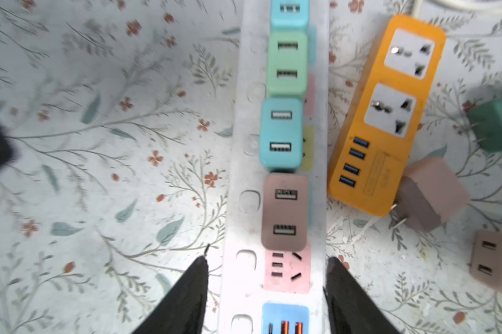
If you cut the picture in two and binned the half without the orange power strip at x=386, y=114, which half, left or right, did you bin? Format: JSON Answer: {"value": "left"}
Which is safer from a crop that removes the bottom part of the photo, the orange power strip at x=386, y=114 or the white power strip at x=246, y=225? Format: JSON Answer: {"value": "the orange power strip"}
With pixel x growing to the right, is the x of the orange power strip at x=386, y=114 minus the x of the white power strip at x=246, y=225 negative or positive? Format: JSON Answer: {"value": "positive"}
